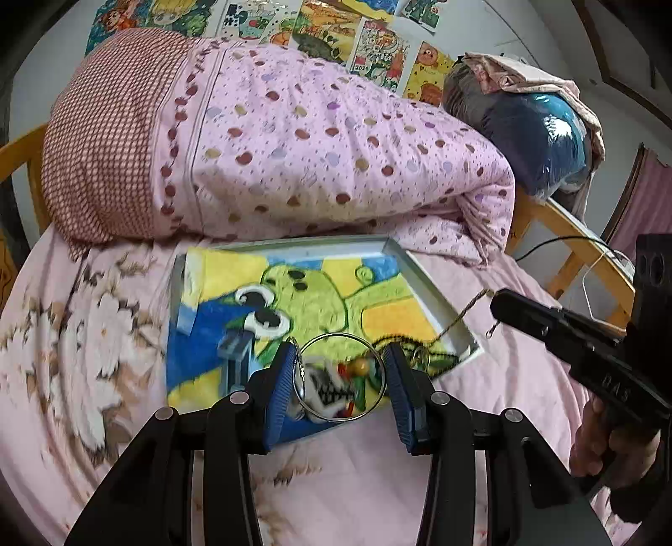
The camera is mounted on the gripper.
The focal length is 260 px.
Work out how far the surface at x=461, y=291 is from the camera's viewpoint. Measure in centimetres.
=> Close to 44.4 centimetres.
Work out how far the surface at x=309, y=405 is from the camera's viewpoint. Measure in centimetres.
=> Close to 20.8 centimetres.
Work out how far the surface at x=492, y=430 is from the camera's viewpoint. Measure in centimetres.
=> Close to 6.1 centimetres.
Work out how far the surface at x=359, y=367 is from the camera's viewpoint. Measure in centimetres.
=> Close to 26.3 centimetres.
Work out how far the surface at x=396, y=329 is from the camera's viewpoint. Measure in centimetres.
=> Close to 34.2 centimetres.
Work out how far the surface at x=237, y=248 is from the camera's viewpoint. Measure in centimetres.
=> Close to 33.0 centimetres.
